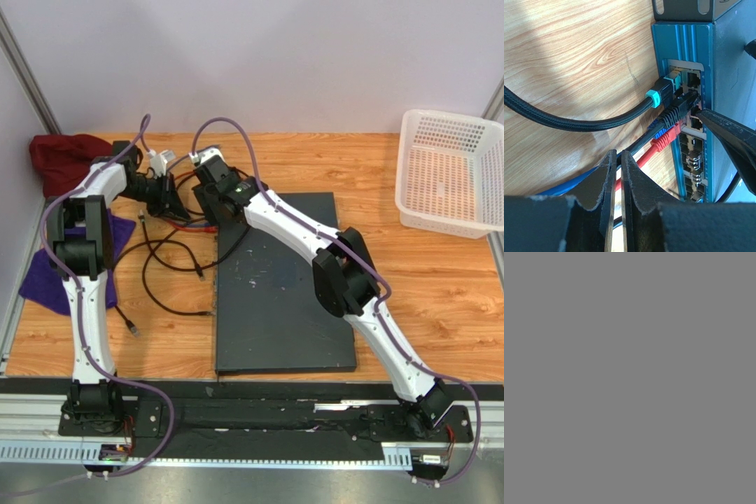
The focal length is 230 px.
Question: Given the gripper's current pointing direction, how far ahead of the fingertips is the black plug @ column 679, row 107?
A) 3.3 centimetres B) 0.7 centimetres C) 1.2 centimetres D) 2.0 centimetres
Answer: A) 3.3 centimetres

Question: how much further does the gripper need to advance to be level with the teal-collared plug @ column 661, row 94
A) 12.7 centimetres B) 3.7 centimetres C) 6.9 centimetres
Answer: B) 3.7 centimetres

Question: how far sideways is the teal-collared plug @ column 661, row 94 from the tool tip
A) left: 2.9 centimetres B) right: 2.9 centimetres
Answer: B) right: 2.9 centimetres

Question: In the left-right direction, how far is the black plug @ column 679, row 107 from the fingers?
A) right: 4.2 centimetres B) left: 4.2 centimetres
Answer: A) right: 4.2 centimetres

